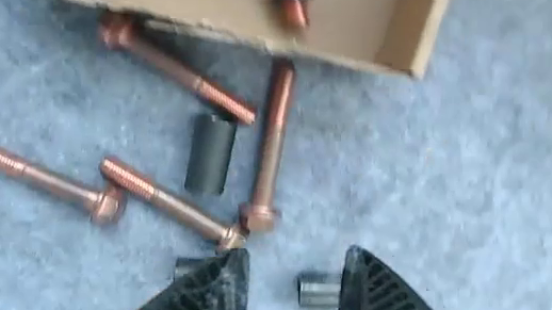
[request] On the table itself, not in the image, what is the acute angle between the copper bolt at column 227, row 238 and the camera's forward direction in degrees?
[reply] 65
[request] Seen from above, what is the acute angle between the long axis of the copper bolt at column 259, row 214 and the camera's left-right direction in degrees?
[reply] 82
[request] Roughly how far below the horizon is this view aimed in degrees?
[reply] 79
